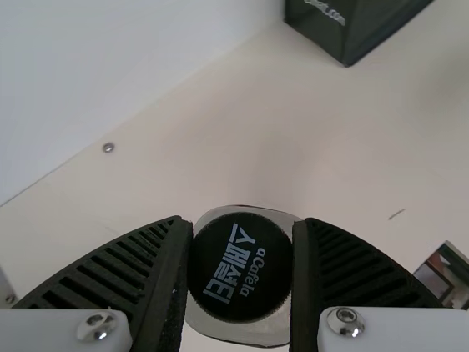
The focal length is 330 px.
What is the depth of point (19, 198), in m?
0.387
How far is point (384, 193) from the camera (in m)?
0.378
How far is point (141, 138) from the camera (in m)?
0.414
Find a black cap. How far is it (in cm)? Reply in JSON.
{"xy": [242, 252], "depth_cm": 11.2}
